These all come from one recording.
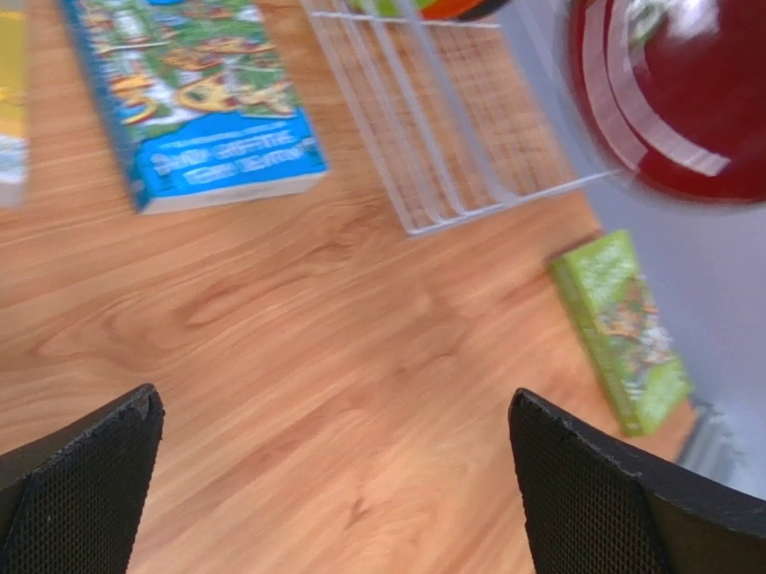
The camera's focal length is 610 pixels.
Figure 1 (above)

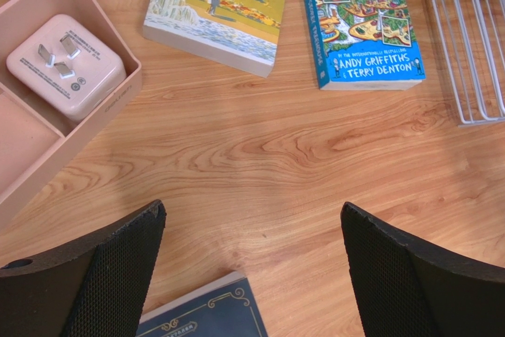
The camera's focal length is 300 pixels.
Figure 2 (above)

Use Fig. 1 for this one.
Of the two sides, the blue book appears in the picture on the left.
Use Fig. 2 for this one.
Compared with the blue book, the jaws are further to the left in the image.
